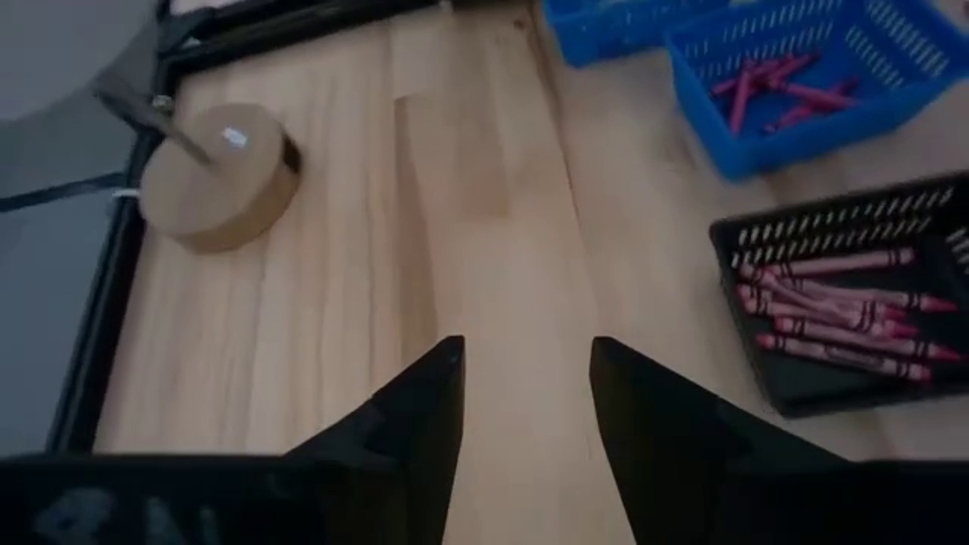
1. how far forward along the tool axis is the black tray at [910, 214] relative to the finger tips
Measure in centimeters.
The black tray at [910, 214]: 17.9 centimeters.
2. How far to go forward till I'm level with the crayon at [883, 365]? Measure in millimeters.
Roughly 140 millimeters ahead of the tips.
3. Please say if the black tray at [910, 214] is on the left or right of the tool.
I'm going with right.
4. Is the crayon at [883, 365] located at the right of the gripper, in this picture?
yes
